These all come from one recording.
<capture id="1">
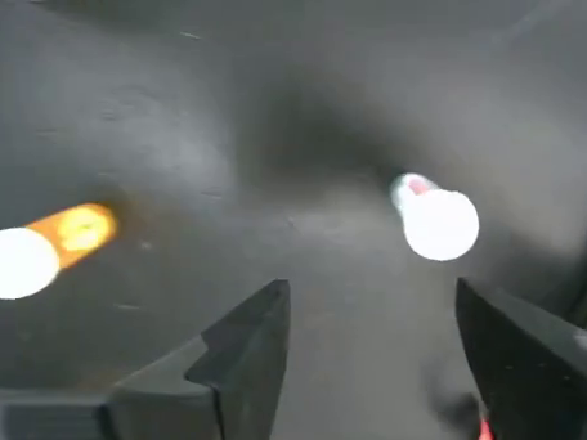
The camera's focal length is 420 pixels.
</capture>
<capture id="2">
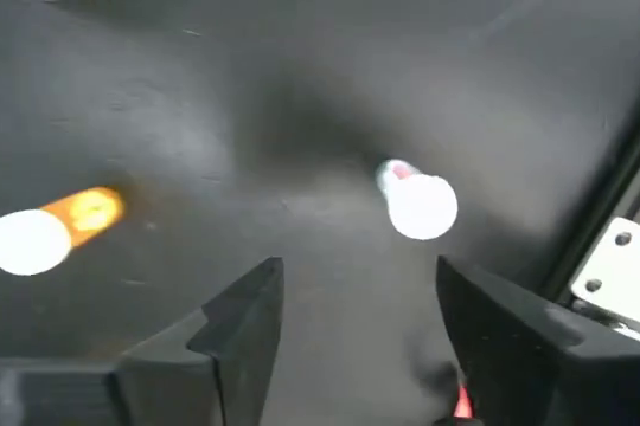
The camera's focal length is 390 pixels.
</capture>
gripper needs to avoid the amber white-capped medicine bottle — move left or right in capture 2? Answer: right
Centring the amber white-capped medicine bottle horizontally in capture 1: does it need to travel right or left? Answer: right
